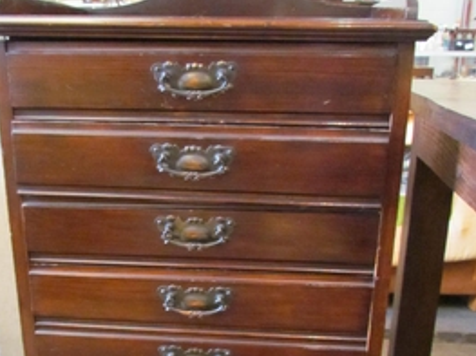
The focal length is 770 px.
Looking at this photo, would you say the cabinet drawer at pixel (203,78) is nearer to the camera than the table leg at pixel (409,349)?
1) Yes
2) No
1) Yes
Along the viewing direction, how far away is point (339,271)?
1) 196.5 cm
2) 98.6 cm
2) 98.6 cm
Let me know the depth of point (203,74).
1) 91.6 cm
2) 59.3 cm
1) 91.6 cm
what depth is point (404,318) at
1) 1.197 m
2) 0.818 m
1) 1.197 m
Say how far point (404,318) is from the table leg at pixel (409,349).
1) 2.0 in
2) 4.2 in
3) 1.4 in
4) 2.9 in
1) 2.0 in
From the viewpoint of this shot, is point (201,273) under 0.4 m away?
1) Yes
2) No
2) No
